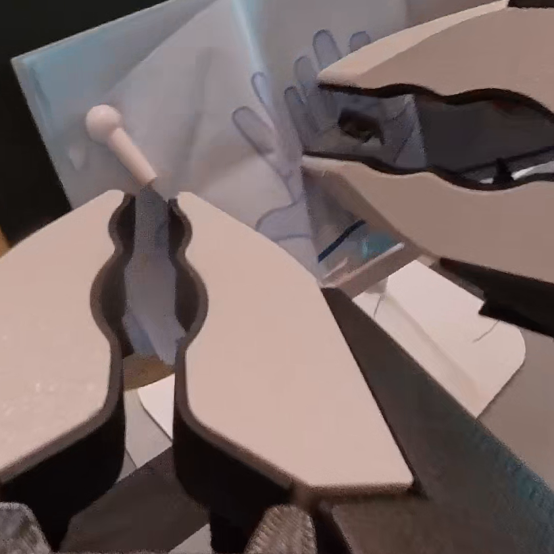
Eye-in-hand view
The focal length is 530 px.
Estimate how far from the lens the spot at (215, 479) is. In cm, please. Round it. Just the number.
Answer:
7
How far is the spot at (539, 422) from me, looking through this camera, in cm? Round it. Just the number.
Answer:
37
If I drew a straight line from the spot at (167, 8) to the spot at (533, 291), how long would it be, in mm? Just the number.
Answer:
128
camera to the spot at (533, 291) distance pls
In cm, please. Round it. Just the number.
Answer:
16
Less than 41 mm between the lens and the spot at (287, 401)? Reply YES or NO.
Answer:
NO
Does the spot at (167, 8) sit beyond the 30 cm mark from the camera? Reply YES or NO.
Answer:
NO
